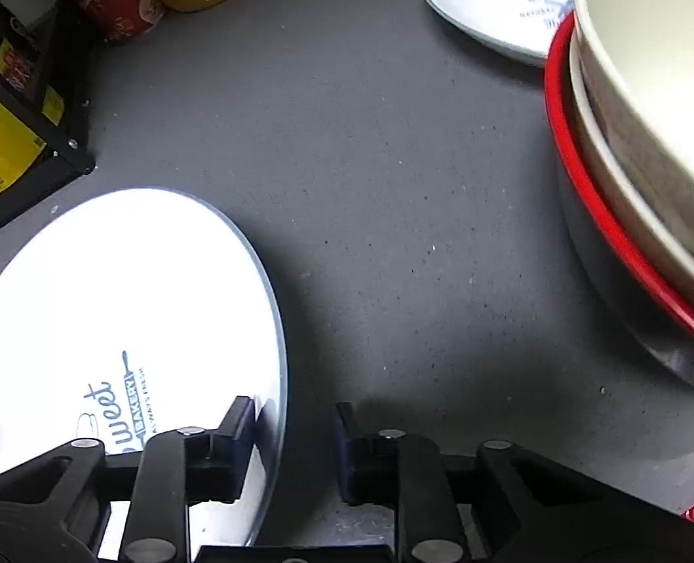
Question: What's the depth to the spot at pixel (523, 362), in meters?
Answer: 0.176 m or so.

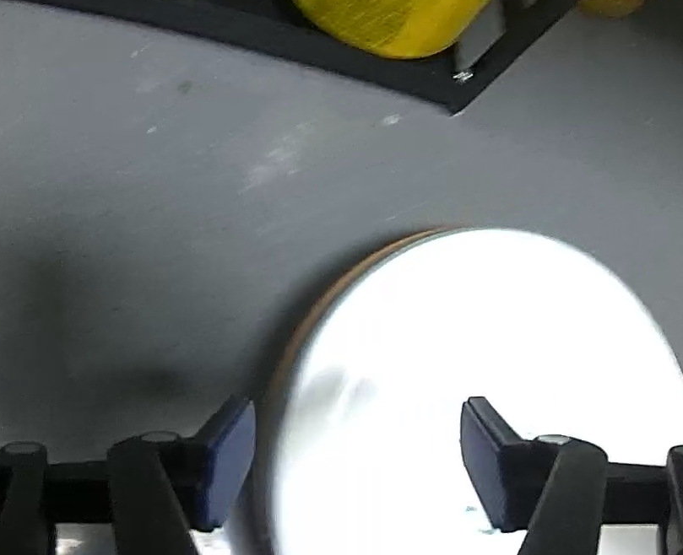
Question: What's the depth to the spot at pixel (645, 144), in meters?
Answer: 0.374 m or so.

